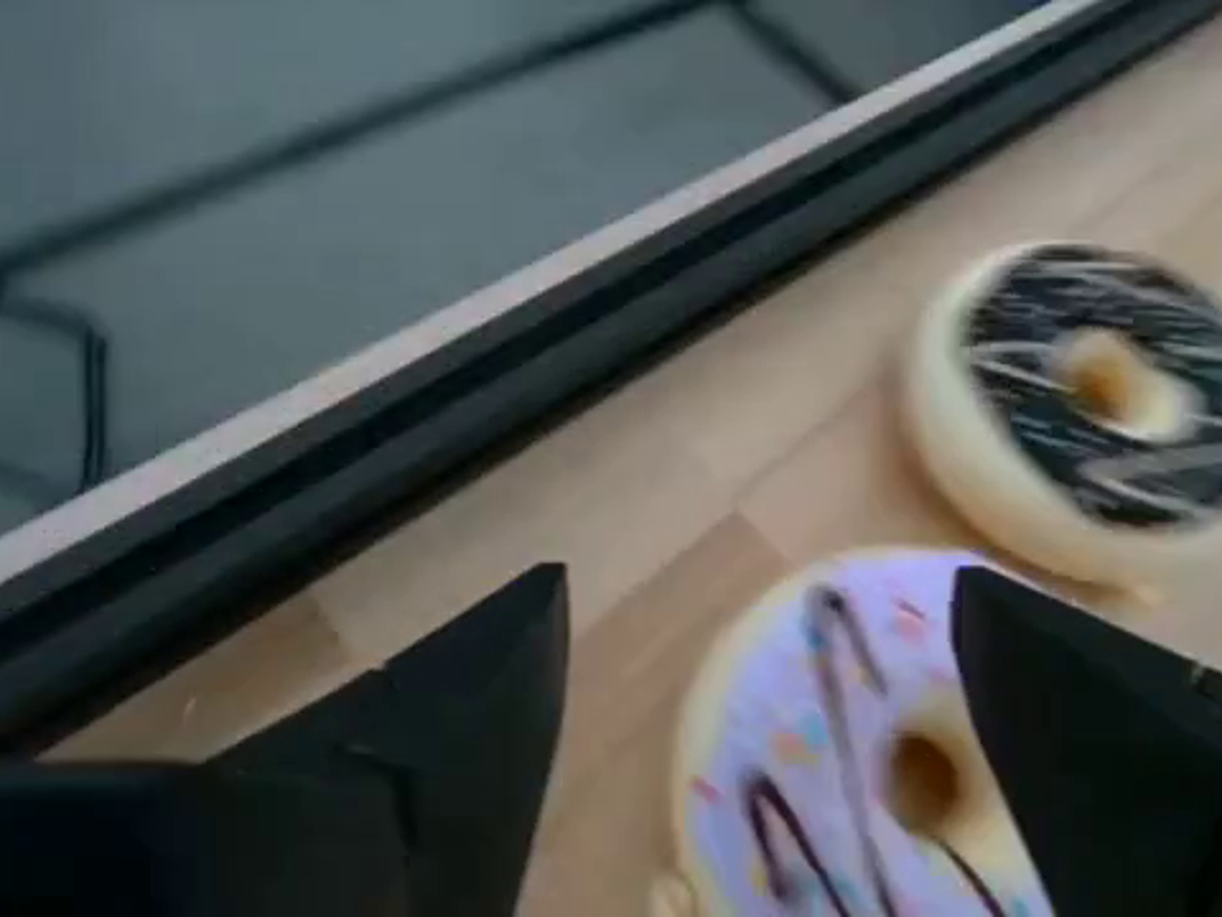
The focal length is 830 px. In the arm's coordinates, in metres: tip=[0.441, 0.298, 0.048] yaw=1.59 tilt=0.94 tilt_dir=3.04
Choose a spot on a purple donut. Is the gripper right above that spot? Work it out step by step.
Purple donut: at (877, 742)
Where the gripper would land: (742, 657)
Gap right in the picture ≈ 0.020 m
Gap up in the picture ≈ -0.011 m
Picture right, in the arm's axes = (cos(yaw), sin(yaw)) = (cos(1.59), sin(1.59)) = (-0.019, 1.000)
Picture up, in the arm's axes = (-sin(yaw), cos(yaw)) = (-1.000, -0.019)
Move = gap right × picture right + gap up × picture up = 0.020 × (-0.019, 1.000) + (-0.011) × (-1.000, -0.019) = (0.011, 0.020) m
Goal = tip + move = (0.441, 0.298) + (0.011, 0.020) = (0.452, 0.318) m
Distance to move = √(0.011² + 0.020²) = 0.023 m
Lined up (within 0.02 m)? 0.023 ≥ 0.02, so no
